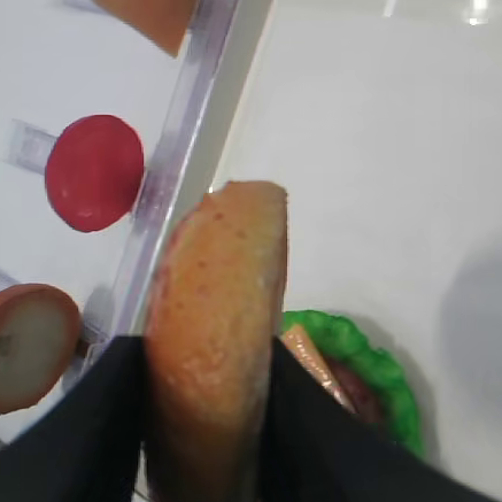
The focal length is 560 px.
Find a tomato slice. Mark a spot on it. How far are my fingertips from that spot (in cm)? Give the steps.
Where the fingertips would meet: at (195, 372), depth ≈ 12.2 cm
Tomato slice: at (93, 172), depth ≈ 36.3 cm
Forward = object depth - fingertip depth = 36.3 - 12.2 = 24.1 cm
Right of the fingertips ≈ -6.7 cm
Down from the fingertips ≈ -8.0 cm
Total distance = √(forward² + right² + down²) = √(24.1² + (-6.7)² + (-8.0)²) = 26.3 cm
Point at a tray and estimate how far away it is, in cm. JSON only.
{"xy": [367, 172], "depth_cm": 32.6}
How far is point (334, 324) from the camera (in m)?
0.308
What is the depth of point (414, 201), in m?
0.311
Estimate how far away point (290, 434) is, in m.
0.084
